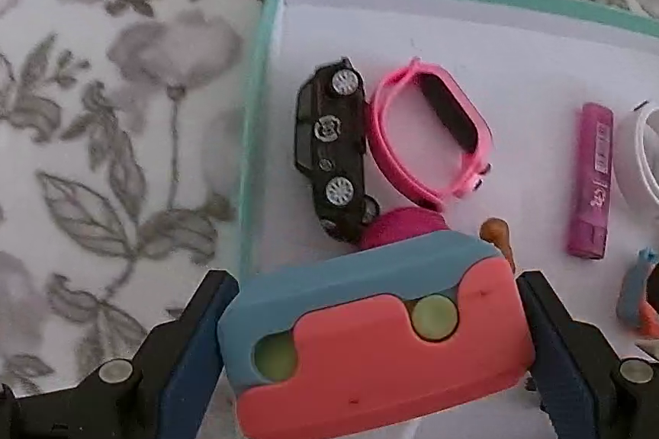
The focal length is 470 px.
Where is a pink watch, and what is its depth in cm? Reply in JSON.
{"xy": [447, 99], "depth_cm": 20.7}
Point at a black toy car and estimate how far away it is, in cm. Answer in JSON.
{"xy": [328, 144], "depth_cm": 17.6}
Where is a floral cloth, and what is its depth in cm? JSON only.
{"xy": [11, 20], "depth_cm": 20.6}
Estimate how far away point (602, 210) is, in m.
0.206
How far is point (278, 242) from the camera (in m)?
0.191
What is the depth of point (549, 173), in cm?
21.9
